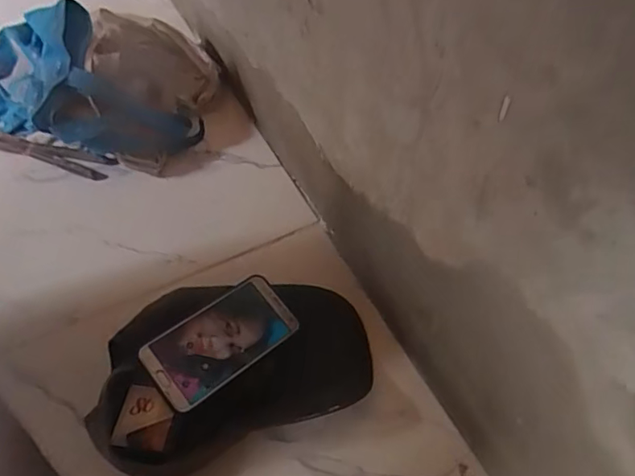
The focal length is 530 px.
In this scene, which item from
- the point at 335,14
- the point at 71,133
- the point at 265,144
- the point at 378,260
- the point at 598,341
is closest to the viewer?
the point at 598,341

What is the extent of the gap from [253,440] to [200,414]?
5.4 cm

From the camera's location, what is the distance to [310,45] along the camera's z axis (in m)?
0.467

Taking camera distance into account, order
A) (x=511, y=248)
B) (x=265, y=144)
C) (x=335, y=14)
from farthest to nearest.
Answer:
(x=265, y=144)
(x=335, y=14)
(x=511, y=248)

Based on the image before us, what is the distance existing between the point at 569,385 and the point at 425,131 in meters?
0.173

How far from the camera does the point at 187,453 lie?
473mm

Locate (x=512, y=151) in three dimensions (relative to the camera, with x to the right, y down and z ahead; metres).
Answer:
(0.098, -0.043, 0.265)

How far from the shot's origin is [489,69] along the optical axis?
253 millimetres

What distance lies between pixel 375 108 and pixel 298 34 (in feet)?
0.434

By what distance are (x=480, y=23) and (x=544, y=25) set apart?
0.041m

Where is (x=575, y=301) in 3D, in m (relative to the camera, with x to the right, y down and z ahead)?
(0.130, 0.032, 0.265)

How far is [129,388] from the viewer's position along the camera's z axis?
1.614 feet

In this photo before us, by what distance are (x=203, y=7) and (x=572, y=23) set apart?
69.1cm

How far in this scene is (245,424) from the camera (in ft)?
1.599

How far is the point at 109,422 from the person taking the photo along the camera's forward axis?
1.558 feet

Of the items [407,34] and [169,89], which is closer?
[407,34]

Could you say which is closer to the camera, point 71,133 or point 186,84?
point 71,133

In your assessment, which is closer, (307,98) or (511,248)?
(511,248)

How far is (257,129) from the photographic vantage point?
2.477 ft

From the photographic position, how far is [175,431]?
47.8 centimetres

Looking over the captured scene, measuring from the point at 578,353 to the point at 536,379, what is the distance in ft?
0.196

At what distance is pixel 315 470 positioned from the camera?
471 mm

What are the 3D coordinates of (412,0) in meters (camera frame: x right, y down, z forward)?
(0.053, -0.133, 0.295)
